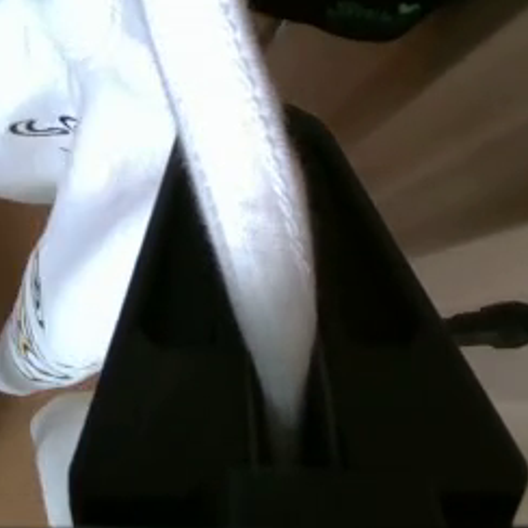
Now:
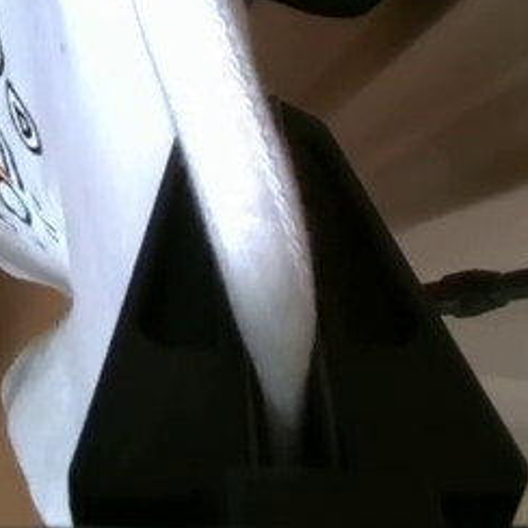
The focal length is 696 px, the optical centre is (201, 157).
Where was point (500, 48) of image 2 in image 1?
out of view
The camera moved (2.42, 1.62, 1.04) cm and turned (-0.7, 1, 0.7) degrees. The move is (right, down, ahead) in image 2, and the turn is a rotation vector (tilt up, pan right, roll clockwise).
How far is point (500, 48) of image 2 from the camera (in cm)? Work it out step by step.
In image 1: out of view, so can't triangulate
Depth by eye ~ 63.8 cm
